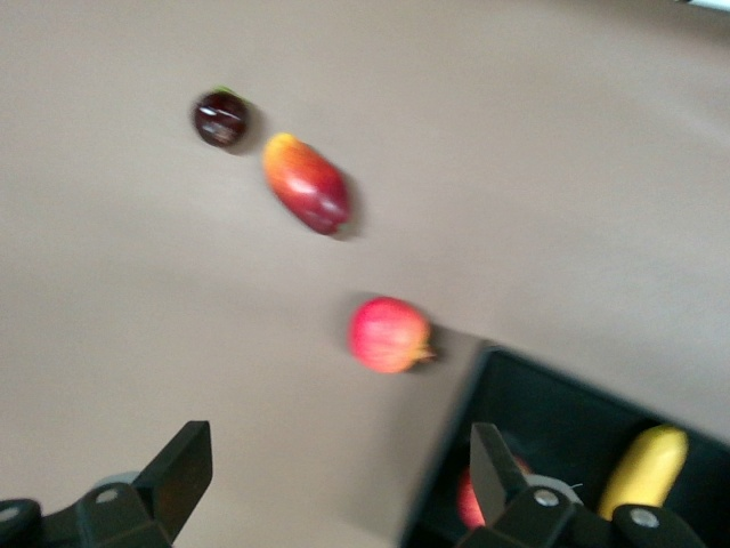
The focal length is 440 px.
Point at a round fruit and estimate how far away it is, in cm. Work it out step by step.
Position in the image: (389, 331)
Edges: (349, 339), (429, 329)
Size in pixels = √((429 - 349)² + (339 - 329)²) = 81 px
Actual size ≈ 8.1 cm
Depth = focal length · actual size / size in pixels = 440 · 8.1 / 81 = 44.0 cm
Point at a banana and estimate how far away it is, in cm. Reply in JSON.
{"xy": [647, 470], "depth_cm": 41.5}
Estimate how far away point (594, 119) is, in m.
0.451
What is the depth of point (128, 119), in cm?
54.0
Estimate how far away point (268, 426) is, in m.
0.522
